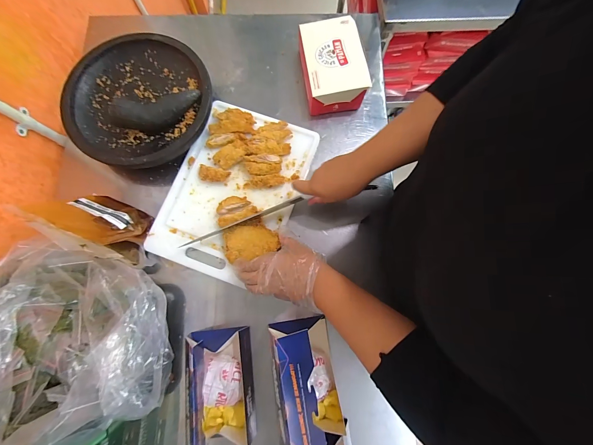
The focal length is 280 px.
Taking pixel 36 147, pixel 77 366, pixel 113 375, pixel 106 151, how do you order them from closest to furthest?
pixel 113 375
pixel 77 366
pixel 106 151
pixel 36 147

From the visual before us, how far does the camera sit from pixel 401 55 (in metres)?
0.822

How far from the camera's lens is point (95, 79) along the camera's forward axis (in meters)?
0.582

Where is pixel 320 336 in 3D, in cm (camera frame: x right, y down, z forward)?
(4.6, 21.8, 52.8)

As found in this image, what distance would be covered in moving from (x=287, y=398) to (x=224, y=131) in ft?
1.574

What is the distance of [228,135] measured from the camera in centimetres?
56.0

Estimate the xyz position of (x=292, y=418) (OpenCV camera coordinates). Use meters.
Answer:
(-0.004, 0.244, 0.343)

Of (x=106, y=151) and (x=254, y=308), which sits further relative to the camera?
(x=254, y=308)

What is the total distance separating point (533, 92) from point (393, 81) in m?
0.759

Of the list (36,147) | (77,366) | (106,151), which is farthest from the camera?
(36,147)

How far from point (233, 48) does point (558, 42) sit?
1.933 ft

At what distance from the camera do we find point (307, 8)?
6.055 feet

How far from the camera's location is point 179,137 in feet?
1.818

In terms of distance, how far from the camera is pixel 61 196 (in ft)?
2.100

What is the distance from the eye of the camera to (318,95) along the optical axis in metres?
0.538

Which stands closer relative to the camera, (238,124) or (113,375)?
(113,375)

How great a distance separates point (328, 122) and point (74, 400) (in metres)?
0.633

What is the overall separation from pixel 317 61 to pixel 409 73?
0.497 metres

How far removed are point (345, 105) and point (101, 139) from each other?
0.501 m

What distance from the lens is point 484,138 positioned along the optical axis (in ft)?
0.986

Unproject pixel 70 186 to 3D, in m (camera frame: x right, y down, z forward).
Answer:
(-0.539, -0.087, 0.658)

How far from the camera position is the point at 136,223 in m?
0.516

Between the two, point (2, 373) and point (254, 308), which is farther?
point (254, 308)
